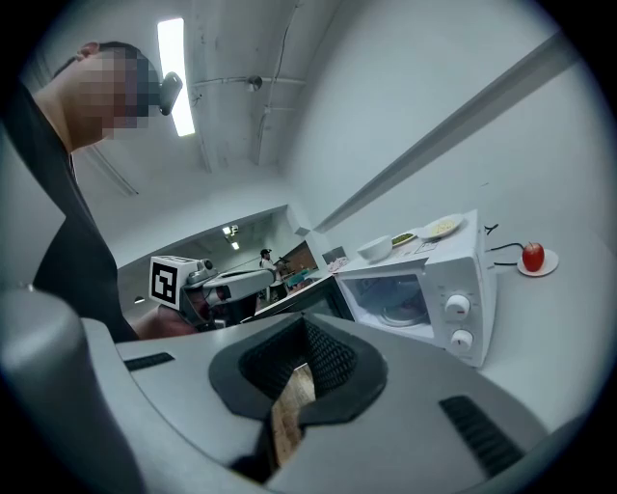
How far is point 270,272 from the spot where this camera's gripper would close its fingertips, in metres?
0.110

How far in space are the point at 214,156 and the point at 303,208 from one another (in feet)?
6.040

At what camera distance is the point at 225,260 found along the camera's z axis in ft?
16.025

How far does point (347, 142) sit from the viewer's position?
4.356 feet

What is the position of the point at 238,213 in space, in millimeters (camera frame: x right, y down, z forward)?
(-1193, -512, 2320)

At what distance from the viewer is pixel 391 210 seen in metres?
1.390

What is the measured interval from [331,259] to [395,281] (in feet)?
6.048

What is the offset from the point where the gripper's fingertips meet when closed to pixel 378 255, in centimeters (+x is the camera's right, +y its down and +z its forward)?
(18.7, -2.3, 24.7)

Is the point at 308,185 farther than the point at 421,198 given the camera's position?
Yes

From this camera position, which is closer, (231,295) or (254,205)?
(231,295)

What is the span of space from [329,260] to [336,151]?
1638mm

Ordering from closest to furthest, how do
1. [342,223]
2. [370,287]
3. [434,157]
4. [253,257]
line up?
[370,287], [434,157], [342,223], [253,257]

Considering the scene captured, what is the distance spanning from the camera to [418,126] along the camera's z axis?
73.3cm

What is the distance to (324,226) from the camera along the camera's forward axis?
8.430 ft

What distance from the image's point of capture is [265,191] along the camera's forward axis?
2.610m

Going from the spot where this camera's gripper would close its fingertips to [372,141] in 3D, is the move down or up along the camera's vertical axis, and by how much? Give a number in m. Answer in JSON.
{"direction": "up", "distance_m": 0.985}

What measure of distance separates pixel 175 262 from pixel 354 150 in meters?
1.650

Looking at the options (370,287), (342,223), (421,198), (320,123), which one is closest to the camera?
(370,287)

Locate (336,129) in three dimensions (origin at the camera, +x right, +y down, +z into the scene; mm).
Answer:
(313, -1254, 1349)

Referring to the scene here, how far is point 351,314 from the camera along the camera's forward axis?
1.684 feet

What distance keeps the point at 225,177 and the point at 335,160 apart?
2.060 m

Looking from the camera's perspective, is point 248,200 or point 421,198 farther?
point 248,200

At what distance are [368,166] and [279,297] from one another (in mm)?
3380

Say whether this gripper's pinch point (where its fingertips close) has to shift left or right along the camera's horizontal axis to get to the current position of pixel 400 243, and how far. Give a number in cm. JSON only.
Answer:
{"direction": "right", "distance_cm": 27.9}

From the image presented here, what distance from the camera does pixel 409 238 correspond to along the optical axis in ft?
1.243

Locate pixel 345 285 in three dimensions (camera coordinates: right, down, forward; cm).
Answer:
(13.4, 15.0, 50.7)

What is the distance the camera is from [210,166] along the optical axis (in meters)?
2.139
